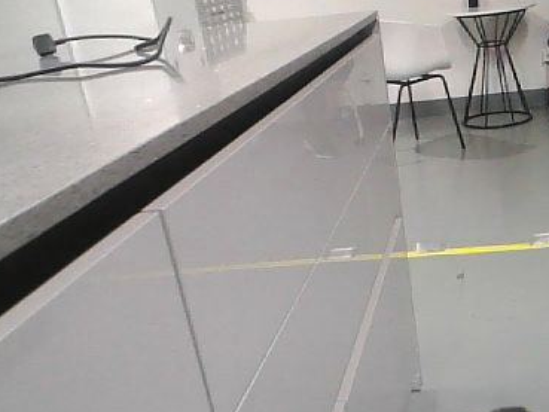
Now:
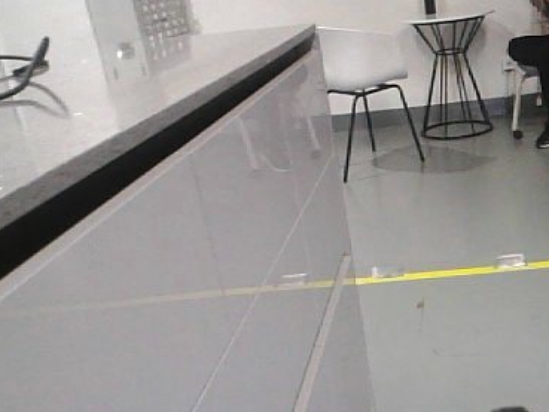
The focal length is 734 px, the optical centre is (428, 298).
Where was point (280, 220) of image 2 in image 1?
[351, 173]
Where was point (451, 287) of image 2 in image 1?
[489, 261]
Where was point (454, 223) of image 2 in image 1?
[493, 205]
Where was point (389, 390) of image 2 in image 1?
[431, 348]
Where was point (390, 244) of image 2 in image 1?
[432, 223]
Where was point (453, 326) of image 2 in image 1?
[490, 295]
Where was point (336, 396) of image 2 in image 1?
[390, 334]
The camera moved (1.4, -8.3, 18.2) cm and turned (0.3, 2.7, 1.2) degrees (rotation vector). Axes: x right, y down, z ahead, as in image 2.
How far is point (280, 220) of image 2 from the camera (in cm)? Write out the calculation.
Match in image 1: (351, 173)
Lens distortion: small
Without the rotation = (351, 173) rotated by (-0.3, -2.7, -1.2) degrees = (313, 178)
Parallax in y = 178 - 220 = -42 px
Pixels from centre = 178 - 298 = -120 px
Depth = (focal length × move down - pixels from centre × move ahead) / parallax = (734 × (-8.3) - (-120) × 18.2) / (-42) = (-6092.2 - (-2184)) / (-42) = -3908.2 / (-42) = 93.1 cm
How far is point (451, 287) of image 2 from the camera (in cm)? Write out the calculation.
Match in image 1: (489, 261)
Lens distortion: small
Without the rotation = (489, 261) rotated by (-0.3, -2.7, -1.2) degrees = (454, 264)
Parallax in y = 264 - 287 = -23 px
Pixels from centre = 264 - 298 = -34 px
Depth = (focal length × move down - pixels from centre × move ahead) / parallax = (734 × (-8.3) - (-34) × 18.2) / (-23) = (-6092.2 - (-618.8)) / (-23) = -5473.4 / (-23) = 238.0 cm
